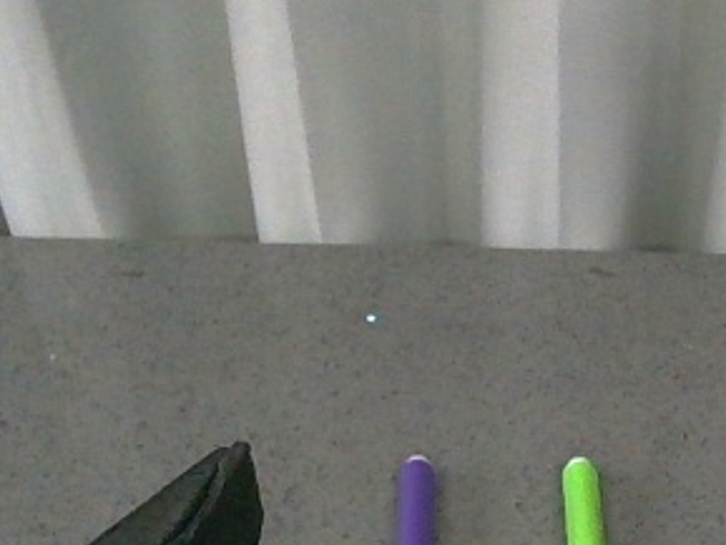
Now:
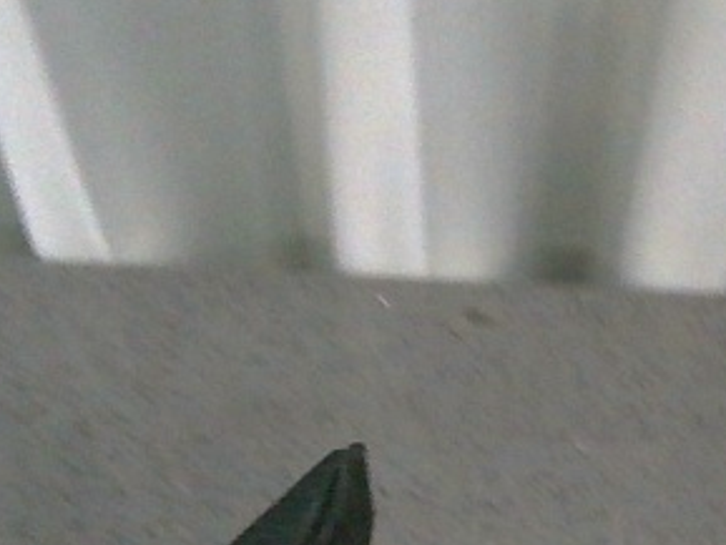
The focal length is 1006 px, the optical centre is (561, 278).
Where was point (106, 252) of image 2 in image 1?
[318, 233]
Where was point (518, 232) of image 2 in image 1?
[626, 211]
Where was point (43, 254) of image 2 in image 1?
[269, 238]
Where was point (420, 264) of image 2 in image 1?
[554, 239]
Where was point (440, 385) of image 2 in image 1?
[578, 313]
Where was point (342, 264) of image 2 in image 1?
[493, 241]
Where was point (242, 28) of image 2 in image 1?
[422, 64]
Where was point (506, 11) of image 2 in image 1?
[620, 35]
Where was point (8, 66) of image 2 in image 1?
[271, 87]
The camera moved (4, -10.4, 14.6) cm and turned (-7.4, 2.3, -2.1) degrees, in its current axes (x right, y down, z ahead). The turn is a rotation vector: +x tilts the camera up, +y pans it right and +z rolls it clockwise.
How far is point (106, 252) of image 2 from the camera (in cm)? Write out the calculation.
In image 1: (318, 233)
Lens distortion: small
With the camera's turn undone = (318, 233) rotated by (7.4, -2.3, 2.1) degrees = (275, 90)
Disparity in x = 275 - 106 = 169 px
Pixels from centre = 275 - 561 = -286 px
Depth = (focal length * move right - pixels from centre * move ahead) / disparity = (1006 * 4 - (-286) * 14.6) / 169 = (4024 - (-4175.6)) / 169 = 8199.6 / 169 = 48.5 cm
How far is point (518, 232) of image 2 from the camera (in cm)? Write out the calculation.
In image 1: (626, 211)
Lens distortion: small
With the camera's turn undone = (626, 211) rotated by (7.4, -2.3, 2.1) degrees = (591, 81)
Disparity in y = 81 - 232 = -151 px
Pixels from centre = 81 - 278 = -197 px
Depth = (focal length * move down - pixels from centre * move ahead) / disparity = (1006 * (-10.4) - (-197) * 14.6) / (-151) = (-10462.4 - (-2876.2)) / (-151) = -7586.2 / (-151) = 50.2 cm
